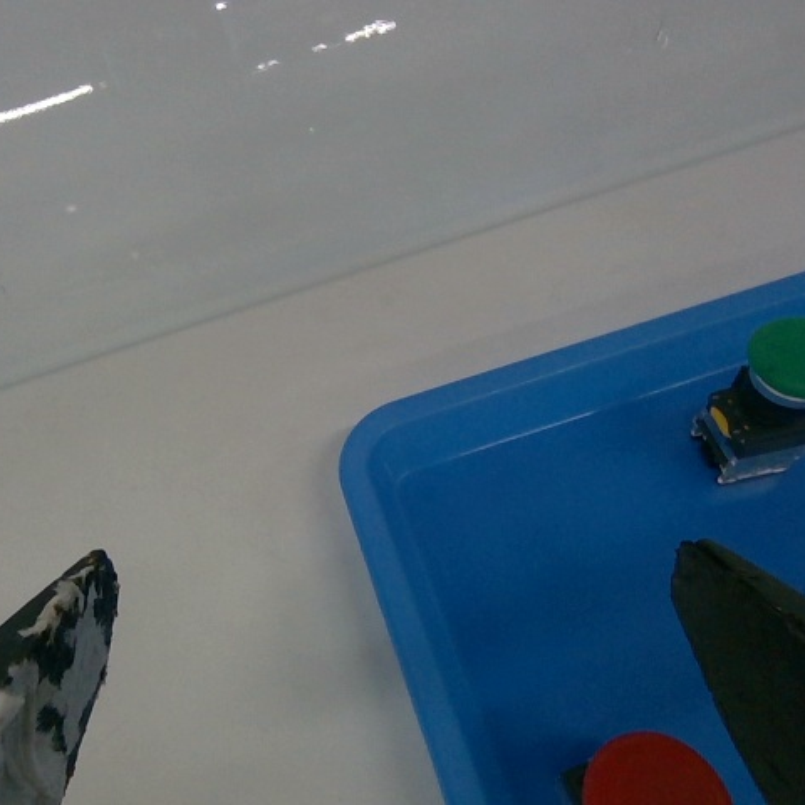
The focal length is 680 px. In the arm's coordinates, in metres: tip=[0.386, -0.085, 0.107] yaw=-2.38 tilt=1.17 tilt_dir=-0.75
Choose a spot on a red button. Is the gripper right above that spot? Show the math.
Red button: at (653, 773)
Going straight down, the gripper lands at: (437, 763)
Error right in the image ≈ 0.060 m
Error up in the image ≈ -0.011 m
Image right, in the arm's axes = (cos(yaw), sin(yaw)) = (cos(-2.38), sin(-2.38)) = (-0.724, -0.690)
Image up, in the arm's axes = (-sin(yaw), cos(yaw)) = (0.690, -0.724)
Move = error right · image right + error up · image up = 0.060 · (-0.724, -0.690) + (-0.011) · (0.690, -0.724) = (-0.051, -0.033) m
Target = tip + move = (0.386, -0.085) + (-0.051, -0.033) = (0.335, -0.118) m
Distance to move = √((-0.051)² + (-0.033)²) = 0.061 m
Lined up (within 0.02 m)? 0.061 ≥ 0.02, so no
